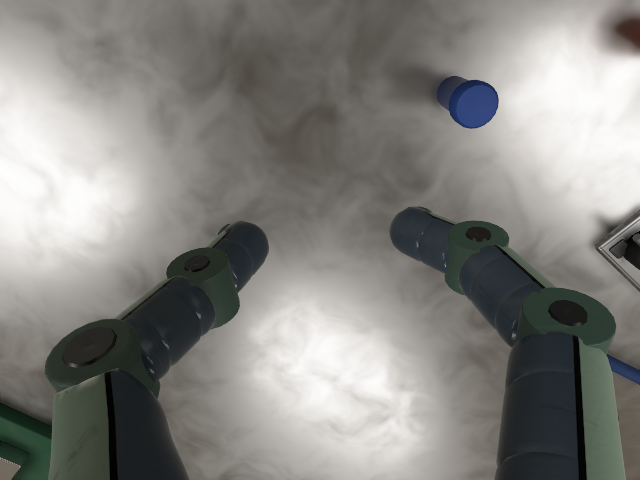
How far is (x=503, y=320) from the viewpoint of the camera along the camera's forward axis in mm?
64

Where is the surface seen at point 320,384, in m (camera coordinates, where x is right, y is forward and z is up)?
(0.001, 0.502, -0.174)

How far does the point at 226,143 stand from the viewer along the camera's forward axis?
14.46 inches

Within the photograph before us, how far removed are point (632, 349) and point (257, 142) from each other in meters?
0.469

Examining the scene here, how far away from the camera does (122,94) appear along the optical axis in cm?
34.9

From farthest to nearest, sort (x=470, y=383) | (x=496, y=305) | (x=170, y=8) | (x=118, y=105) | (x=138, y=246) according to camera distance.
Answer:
(x=470, y=383) > (x=138, y=246) > (x=118, y=105) > (x=170, y=8) > (x=496, y=305)

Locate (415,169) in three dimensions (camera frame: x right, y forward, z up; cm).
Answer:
(8.6, 37.6, 6.3)

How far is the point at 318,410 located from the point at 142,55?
0.431 m

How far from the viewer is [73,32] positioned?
0.328 metres

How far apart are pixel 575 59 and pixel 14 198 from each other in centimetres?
50.7

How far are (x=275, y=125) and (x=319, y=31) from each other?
0.268ft

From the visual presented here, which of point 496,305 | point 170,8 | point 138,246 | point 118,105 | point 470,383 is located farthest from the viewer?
point 470,383

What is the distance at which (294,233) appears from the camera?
0.408m

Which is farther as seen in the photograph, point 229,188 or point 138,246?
point 138,246

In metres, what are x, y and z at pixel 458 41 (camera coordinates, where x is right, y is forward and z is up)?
(0.109, 0.327, 0.156)

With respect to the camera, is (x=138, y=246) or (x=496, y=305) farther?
(x=138, y=246)

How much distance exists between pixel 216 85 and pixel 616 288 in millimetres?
440

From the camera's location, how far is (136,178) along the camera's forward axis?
1.258ft

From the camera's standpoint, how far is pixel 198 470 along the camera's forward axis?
58.2 cm

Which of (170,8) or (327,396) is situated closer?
(170,8)

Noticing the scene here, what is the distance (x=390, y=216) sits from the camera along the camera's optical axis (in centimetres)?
39.8

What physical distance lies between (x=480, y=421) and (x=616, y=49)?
1.410 feet

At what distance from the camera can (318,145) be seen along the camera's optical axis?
0.367 meters
